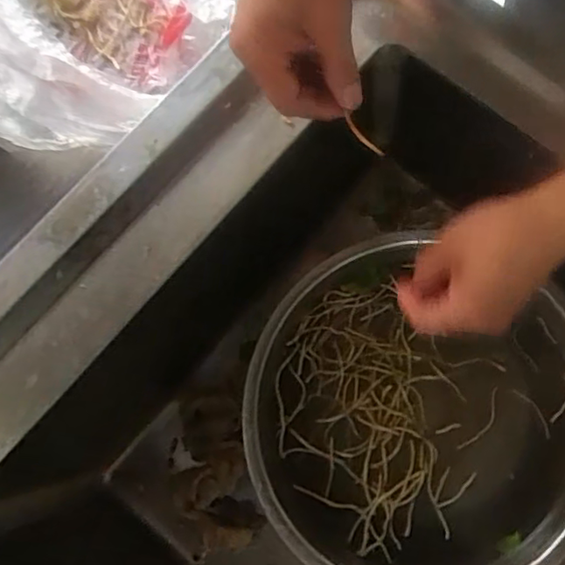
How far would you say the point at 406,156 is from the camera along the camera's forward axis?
0.688 meters

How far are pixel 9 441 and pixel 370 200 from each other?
0.436 m

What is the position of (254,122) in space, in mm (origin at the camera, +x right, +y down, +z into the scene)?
(-19, -128, 462)

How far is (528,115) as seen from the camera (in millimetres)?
442

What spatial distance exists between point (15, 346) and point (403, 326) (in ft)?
1.093

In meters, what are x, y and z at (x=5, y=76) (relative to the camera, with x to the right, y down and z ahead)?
(-0.217, -0.169, 0.504)

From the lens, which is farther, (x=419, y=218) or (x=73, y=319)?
(x=419, y=218)

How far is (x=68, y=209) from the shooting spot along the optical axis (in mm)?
469

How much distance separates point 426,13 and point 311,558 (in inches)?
18.95

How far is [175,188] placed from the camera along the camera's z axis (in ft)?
1.533

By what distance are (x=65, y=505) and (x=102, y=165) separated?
0.330 meters

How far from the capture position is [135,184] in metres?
0.468

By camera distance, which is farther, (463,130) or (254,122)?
(463,130)

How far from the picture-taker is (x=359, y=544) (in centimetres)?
55.2

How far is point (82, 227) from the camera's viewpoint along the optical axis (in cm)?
46.5

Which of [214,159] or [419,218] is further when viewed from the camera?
[419,218]

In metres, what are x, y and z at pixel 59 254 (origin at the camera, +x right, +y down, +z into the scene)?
(-0.160, -0.024, 0.465)

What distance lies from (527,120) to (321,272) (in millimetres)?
235

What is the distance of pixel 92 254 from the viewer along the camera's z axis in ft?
1.529

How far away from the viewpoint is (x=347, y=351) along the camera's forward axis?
0.599m

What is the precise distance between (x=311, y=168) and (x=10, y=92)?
309mm
